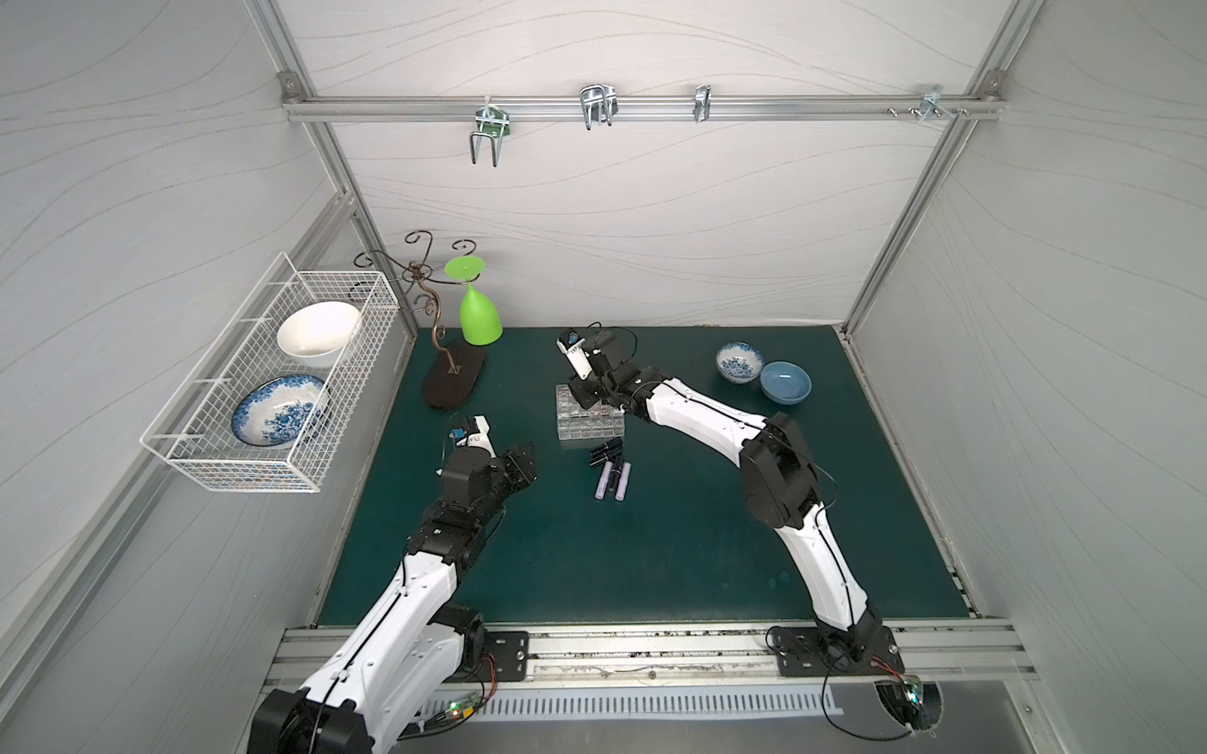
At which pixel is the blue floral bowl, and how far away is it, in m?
(739, 363), 1.144 m
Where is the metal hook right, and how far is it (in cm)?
(931, 100), 78.8 cm
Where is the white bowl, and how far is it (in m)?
(328, 327), 0.736 m
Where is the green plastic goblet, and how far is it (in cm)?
(480, 324), 93.6 cm
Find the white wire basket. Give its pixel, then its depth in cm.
(266, 404), 64.6 cm
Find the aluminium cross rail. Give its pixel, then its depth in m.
(979, 104), 0.809 m
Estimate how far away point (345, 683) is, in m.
0.43
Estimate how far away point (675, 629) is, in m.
0.78
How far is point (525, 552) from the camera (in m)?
0.87
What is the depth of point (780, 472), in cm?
60.3
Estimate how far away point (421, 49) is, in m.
0.78
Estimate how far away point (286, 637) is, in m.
0.77
